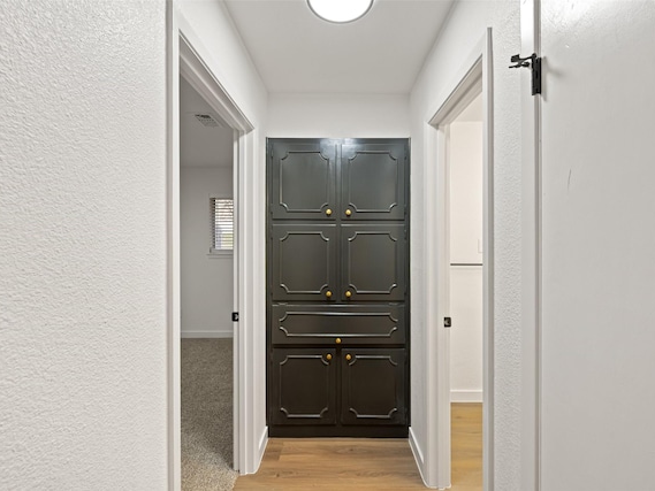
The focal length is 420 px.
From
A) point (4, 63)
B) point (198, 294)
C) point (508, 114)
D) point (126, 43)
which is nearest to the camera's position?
point (4, 63)

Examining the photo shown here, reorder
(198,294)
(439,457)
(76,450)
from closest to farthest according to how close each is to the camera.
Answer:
1. (76,450)
2. (439,457)
3. (198,294)

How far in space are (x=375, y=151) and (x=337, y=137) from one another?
0.31 meters

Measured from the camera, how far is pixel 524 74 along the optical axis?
1.14 meters

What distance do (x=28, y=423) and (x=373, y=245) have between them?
262cm

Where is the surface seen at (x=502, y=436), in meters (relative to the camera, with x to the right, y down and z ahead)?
(0.58, 0.63, 1.37)

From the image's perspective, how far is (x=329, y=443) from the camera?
309cm

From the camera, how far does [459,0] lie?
1869 mm

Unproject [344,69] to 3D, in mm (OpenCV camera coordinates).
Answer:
(115, -1157, 2744)

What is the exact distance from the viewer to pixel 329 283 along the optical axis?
318 centimetres

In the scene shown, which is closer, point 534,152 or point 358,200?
point 534,152

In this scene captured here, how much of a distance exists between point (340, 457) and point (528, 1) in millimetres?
2794

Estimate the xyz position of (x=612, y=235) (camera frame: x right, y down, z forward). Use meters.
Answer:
(0.53, -0.02, 0.76)

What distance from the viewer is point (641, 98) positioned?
0.69 m

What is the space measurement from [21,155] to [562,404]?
46.4 inches

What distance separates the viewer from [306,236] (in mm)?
3171

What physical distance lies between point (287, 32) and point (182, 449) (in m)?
2.76

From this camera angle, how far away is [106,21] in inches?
36.4

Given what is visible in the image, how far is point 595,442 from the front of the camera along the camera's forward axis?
32.2 inches

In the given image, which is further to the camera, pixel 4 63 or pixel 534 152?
pixel 534 152

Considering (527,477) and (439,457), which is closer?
(527,477)

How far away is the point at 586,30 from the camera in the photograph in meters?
0.85

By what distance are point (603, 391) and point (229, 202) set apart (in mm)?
6139
